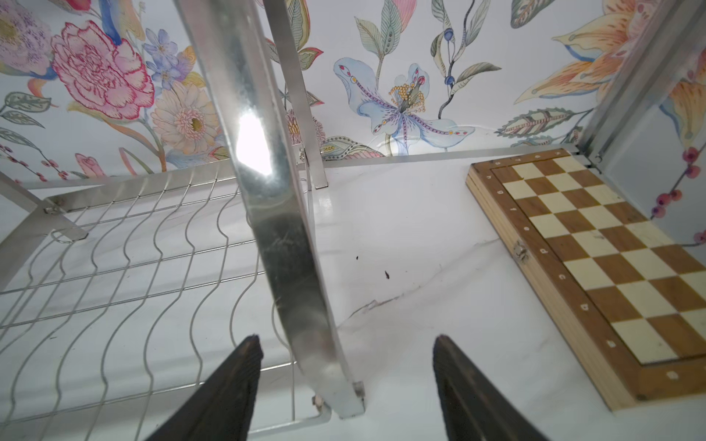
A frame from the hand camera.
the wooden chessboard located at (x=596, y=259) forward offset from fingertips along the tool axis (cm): 11
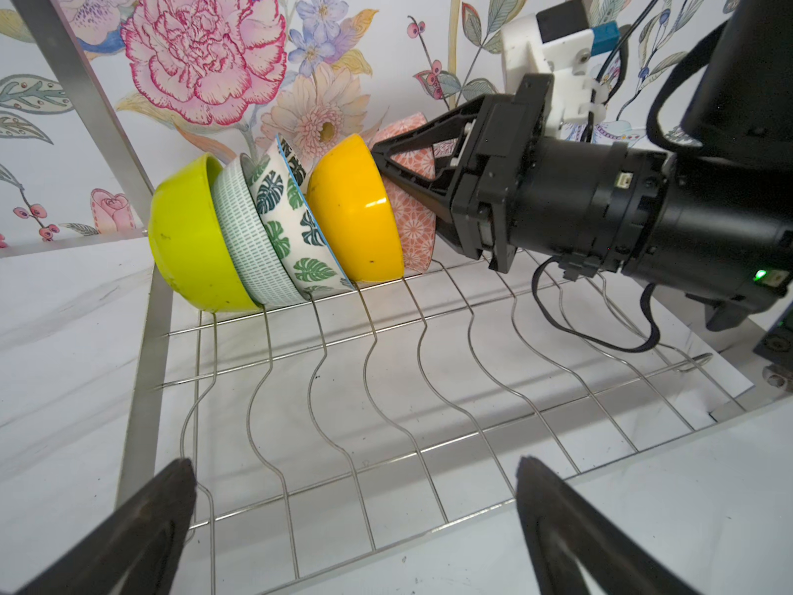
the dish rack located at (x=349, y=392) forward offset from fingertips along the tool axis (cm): 14
